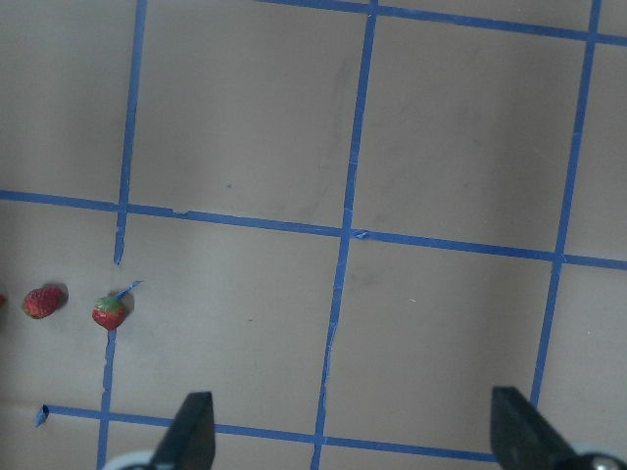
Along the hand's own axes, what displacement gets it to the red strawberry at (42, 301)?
left by 30.2 cm, then down by 4.3 cm, then forward by 31.1 cm

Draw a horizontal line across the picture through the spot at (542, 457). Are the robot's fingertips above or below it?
above

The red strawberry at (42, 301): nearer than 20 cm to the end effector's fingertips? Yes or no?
no

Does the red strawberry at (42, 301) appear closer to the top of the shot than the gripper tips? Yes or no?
yes

